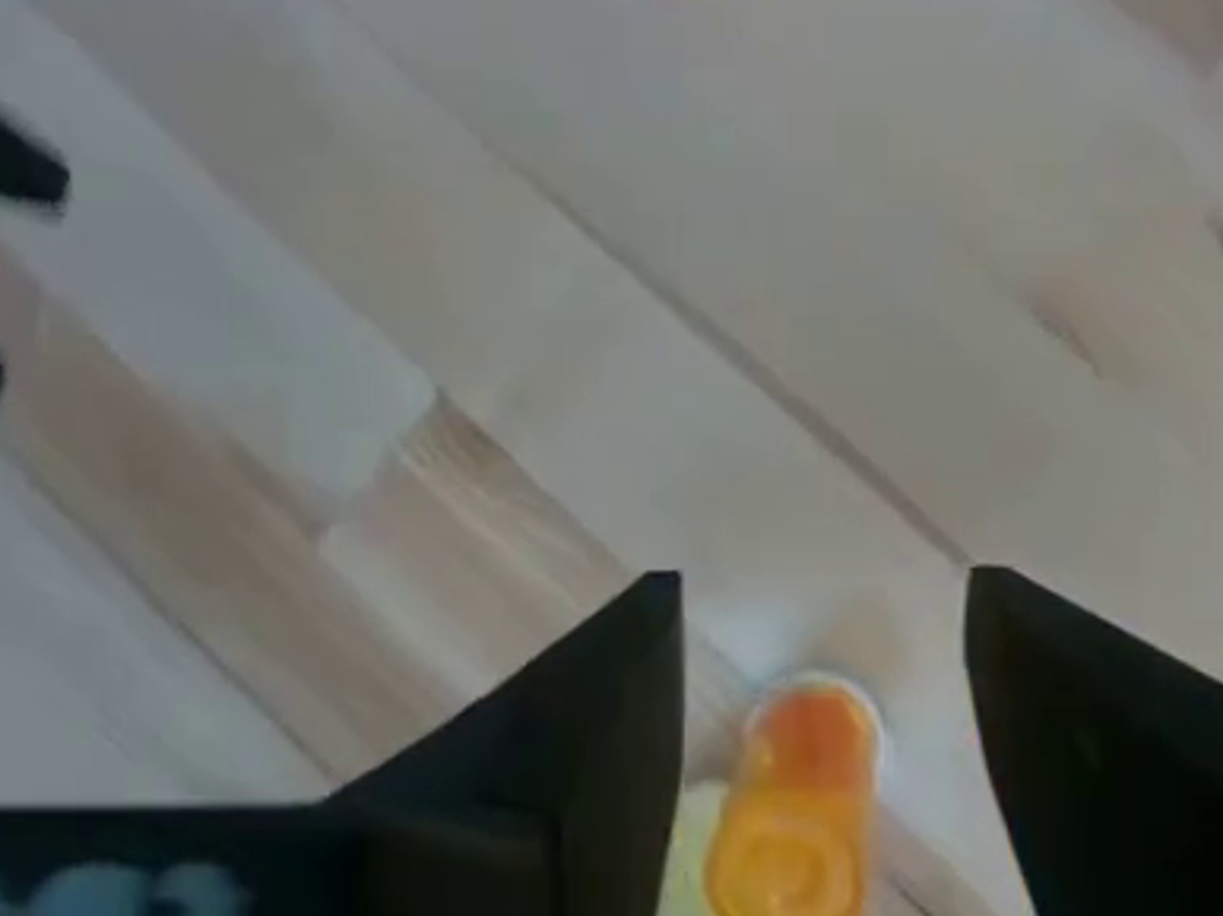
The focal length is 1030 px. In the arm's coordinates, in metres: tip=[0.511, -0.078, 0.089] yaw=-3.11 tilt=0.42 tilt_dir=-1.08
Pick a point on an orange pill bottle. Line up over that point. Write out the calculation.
Orange pill bottle: pixel (793, 828)
Going straight down, the gripper lands at: (890, 551)
Offset right in the image ≈ -0.010 m
Offset up in the image ≈ -0.033 m
Image right, in the arm's axes = (cos(yaw), sin(yaw)) = (cos(-3.11), sin(-3.11)) = (-1.000, -0.032)
Image up, in the arm's axes = (-sin(yaw), cos(yaw)) = (0.032, -1.000)
Move = offset right × image right + offset up × image up = -0.010 × (-1.000, -0.032) + (-0.033) × (0.032, -1.000) = (0.009, 0.033) m
Target = tip + move = (0.511, -0.078) + (0.009, 0.033) = (0.520, -0.045) m
Distance to move = √(0.009² + 0.033²) = 0.034 m
Already lined up (within 0.02 m)? 0.034 ≥ 0.02, so no
